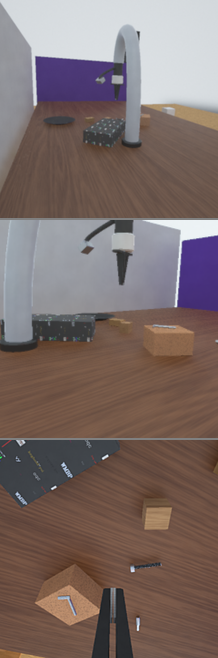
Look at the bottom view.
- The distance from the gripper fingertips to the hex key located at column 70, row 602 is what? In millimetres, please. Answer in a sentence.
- The gap between the jaw tips and the hex key located at column 70, row 602 is about 191 mm.
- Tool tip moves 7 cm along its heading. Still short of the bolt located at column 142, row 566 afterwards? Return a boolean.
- True
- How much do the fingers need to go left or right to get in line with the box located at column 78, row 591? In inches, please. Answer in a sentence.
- In the left-right direction, the box located at column 78, row 591 is displaced from the claw by 2.4 in to the left.
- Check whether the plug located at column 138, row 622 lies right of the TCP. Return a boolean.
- True
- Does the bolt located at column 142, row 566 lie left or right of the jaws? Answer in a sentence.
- Horizontally, the bolt located at column 142, row 566 is offset from the gripper to the right.
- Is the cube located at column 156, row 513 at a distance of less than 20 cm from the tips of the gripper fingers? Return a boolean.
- True
